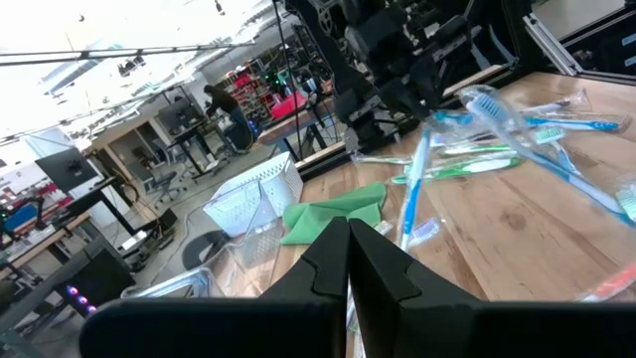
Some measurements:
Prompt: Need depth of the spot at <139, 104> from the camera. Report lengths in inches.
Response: About 199.1 in from the camera.

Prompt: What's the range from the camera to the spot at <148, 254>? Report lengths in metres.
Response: It's about 4.063 m away.

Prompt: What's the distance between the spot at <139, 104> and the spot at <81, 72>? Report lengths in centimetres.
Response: About 82.6 cm.

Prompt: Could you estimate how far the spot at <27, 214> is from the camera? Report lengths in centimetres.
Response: The camera is 338.2 cm from the spot at <27, 214>.

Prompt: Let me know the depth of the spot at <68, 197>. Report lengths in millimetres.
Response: Maybe 3537 mm.

